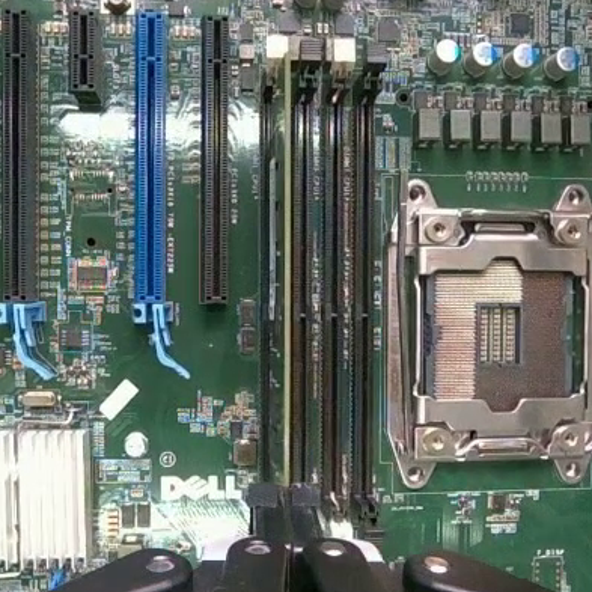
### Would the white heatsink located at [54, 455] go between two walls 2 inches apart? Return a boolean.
True

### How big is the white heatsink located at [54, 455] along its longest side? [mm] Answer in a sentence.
The length of the white heatsink located at [54, 455] is about 41 millimeters.

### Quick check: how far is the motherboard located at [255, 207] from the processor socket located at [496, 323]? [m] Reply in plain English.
Straight-line distance, the motherboard located at [255, 207] to the processor socket located at [496, 323]: 0.090 meters.

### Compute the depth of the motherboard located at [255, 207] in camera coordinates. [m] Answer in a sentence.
Seen from the camera, the motherboard located at [255, 207] lies at a depth of 0.194 meters.

